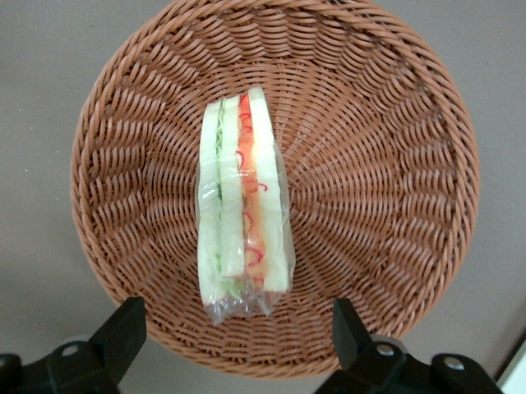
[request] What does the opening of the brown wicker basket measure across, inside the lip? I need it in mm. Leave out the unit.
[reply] 277
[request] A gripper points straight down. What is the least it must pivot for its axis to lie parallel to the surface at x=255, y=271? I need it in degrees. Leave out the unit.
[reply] 63
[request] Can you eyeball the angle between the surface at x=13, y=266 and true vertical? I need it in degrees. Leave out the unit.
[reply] 90
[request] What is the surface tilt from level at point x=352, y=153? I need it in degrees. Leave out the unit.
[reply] 4
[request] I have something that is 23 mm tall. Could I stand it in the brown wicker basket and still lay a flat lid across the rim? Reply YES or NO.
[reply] YES.
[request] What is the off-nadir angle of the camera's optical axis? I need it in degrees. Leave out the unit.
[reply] 12
